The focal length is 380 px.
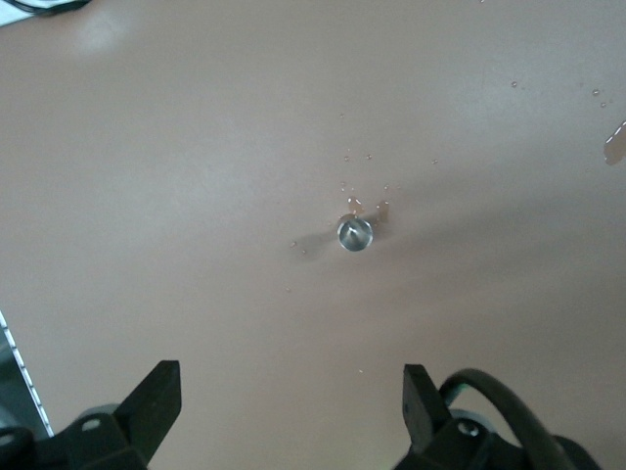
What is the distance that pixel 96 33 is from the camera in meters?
0.61

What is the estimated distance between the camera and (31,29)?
0.61 metres

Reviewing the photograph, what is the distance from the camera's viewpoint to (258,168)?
0.64m

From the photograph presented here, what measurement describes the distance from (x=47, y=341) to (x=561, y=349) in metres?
0.94

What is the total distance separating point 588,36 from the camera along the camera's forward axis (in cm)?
60.6

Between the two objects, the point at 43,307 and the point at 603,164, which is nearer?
the point at 603,164

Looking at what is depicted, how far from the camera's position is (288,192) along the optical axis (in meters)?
0.65

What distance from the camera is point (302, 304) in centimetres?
67.7

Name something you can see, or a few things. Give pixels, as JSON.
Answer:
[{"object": "stemmed glass", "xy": [354, 232]}]

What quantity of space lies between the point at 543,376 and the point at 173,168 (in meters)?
0.76

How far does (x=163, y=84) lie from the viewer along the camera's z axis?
625mm

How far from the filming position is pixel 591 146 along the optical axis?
63.1cm

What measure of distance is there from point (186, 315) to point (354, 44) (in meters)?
0.55

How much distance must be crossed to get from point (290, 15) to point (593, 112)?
1.718 feet

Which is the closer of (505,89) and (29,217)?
(505,89)

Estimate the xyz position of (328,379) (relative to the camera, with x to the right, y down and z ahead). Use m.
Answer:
(0.022, 0.258, 0.698)

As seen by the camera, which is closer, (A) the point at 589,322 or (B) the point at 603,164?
(B) the point at 603,164

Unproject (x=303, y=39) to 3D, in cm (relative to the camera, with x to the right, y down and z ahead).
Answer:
(-2.0, -32.4, 61.2)
